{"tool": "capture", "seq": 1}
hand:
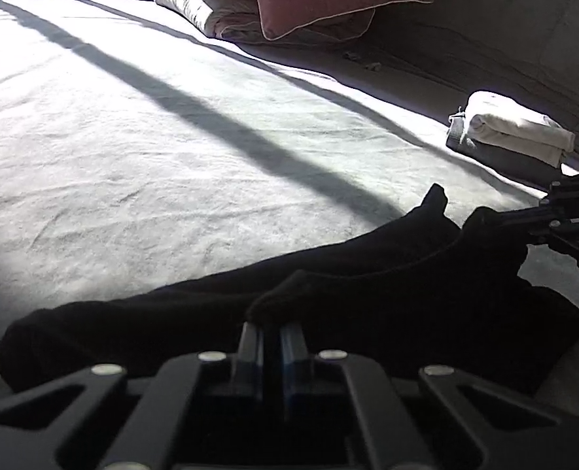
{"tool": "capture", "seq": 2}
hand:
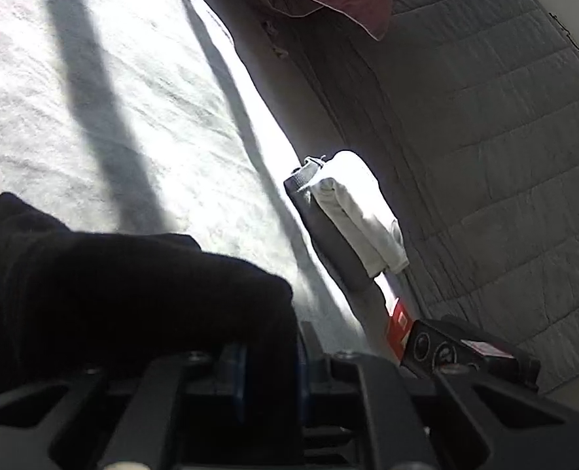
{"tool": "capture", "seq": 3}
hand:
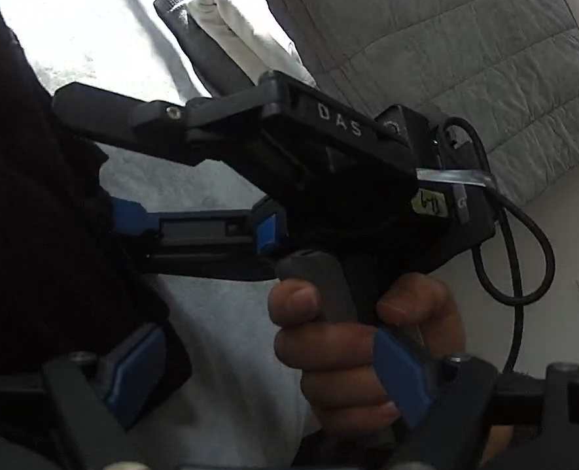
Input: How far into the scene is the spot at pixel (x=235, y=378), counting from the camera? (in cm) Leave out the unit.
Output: 27
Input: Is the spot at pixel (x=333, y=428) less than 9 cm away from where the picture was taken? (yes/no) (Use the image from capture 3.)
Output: no
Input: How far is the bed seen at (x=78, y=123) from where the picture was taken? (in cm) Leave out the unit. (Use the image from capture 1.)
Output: 47
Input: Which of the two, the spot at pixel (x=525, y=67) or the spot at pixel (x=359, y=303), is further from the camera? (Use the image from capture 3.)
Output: spot at pixel (x=525, y=67)
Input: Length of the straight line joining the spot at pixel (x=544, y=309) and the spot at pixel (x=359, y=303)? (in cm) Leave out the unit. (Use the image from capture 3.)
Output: 98
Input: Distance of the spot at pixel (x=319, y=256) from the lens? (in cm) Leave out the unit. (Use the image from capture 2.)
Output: 68
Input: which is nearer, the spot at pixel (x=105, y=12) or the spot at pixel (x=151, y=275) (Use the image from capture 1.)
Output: spot at pixel (x=151, y=275)
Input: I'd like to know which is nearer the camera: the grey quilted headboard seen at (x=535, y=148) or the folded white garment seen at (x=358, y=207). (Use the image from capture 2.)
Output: folded white garment
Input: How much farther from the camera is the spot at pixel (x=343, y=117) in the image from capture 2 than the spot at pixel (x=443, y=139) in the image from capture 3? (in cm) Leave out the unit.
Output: 88
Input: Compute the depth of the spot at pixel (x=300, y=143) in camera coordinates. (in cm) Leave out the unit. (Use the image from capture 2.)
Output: 84
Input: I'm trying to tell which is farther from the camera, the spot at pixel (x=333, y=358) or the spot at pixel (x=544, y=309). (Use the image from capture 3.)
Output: spot at pixel (x=544, y=309)
